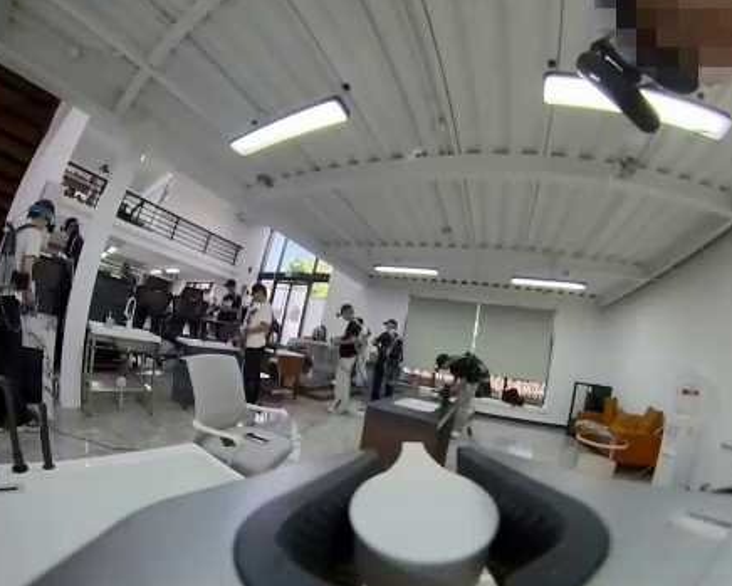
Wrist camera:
Q1. Check which of the surface at (205,350) and the surface at (230,392) is farther from the camera.
A1. My answer is the surface at (205,350).

Q2. depth of the surface at (571,321)
A2. Looks like 12.4 feet.

Q3. How far does the camera sit from the surface at (549,113)?
A3. 4.3 feet.

Q4. Need depth of the surface at (365,432) from the camera.
A4. It's roughly 4.6 feet from the lens.

Q5. Does the surface at (287,153) sit beyond the 4.6 feet mark from the camera? Yes or no?
A5. yes

Q6. Does the surface at (405,242) sit beyond the 31 feet mark from the camera? Yes or no?
A6. no

